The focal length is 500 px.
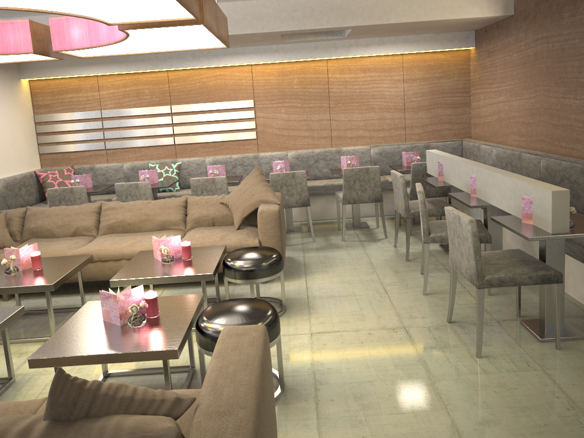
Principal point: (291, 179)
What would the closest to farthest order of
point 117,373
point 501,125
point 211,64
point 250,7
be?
point 117,373
point 250,7
point 501,125
point 211,64

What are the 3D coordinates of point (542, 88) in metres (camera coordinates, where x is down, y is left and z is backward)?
(-0.84, -2.30, -4.65)

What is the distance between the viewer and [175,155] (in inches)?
260

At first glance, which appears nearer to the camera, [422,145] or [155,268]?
[155,268]

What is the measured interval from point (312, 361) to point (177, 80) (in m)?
4.58

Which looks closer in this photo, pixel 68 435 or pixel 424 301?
pixel 68 435

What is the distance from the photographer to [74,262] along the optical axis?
365cm

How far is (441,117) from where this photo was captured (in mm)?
6533

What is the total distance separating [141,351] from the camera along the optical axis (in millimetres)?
2195

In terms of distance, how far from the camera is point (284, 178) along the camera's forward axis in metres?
5.13

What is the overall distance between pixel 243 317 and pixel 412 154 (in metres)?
3.78

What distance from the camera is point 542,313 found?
297cm

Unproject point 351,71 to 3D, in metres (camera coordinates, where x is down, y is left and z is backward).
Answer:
(-1.38, -0.75, -6.44)

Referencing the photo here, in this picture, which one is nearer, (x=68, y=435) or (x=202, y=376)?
(x=68, y=435)

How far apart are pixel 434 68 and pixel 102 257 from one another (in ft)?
15.0

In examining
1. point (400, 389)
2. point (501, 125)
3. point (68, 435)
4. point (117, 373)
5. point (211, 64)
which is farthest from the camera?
point (211, 64)

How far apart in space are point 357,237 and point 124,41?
10.2 feet

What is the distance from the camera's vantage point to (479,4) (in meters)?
5.09

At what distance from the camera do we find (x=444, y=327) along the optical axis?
123 inches

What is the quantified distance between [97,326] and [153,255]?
1201 mm

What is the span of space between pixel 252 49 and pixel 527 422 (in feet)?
16.6

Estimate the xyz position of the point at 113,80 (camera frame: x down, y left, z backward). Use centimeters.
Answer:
(-127, 229, -645)

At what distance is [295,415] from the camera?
234 centimetres
